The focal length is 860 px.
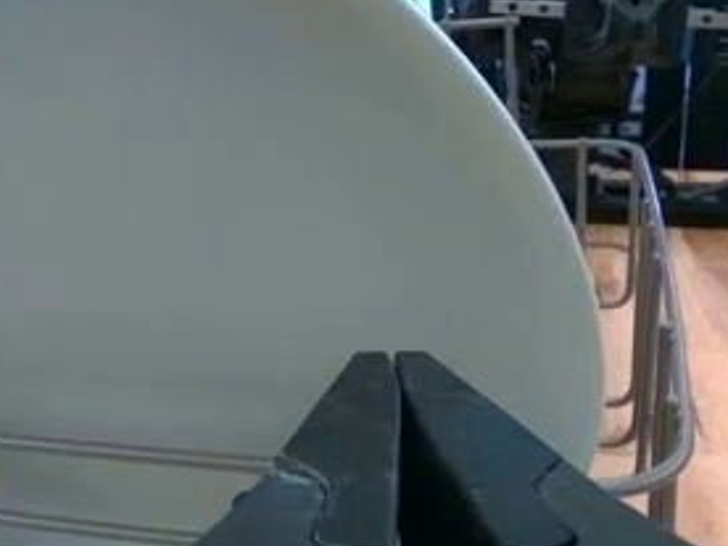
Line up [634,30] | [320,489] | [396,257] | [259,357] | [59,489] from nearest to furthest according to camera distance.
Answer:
1. [320,489]
2. [396,257]
3. [259,357]
4. [59,489]
5. [634,30]

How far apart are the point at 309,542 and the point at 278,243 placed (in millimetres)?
123

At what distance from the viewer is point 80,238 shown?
7.69 inches

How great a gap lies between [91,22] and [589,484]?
0.126 metres

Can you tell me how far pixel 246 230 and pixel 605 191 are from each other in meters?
0.603

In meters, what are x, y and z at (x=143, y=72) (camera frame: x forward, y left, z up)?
(0.162, 0.043, 0.039)

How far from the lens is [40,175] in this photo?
18.7 cm

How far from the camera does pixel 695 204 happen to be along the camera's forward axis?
2.325 ft

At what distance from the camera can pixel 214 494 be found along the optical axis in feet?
0.751

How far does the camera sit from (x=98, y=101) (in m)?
0.171

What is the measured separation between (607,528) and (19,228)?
0.554 feet

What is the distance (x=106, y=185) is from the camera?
18.5 cm

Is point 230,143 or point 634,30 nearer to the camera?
point 230,143

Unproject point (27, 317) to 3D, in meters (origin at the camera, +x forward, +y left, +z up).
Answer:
(0.213, 0.085, -0.011)

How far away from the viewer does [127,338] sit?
0.686ft

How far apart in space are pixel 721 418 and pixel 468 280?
324mm

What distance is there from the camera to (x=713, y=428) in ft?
1.401

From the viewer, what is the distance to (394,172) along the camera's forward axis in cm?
15.2

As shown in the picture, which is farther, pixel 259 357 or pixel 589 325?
pixel 259 357

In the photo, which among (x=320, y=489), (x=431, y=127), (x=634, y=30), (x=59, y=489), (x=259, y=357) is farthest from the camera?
(x=634, y=30)

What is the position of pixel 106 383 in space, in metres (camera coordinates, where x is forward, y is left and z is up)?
(0.217, 0.066, -0.028)

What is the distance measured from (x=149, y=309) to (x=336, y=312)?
0.160 feet

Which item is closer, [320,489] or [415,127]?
[320,489]
